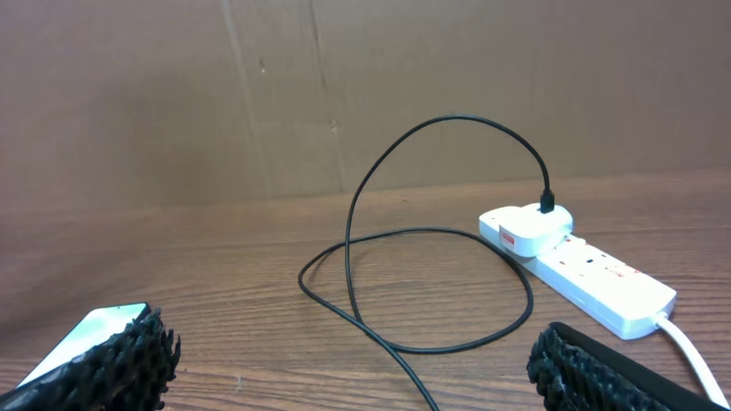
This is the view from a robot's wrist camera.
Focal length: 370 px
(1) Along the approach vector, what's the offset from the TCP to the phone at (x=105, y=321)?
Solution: 10 in more.
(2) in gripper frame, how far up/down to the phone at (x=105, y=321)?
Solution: Move the gripper 9 in down.
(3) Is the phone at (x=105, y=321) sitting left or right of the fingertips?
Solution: The answer is left.
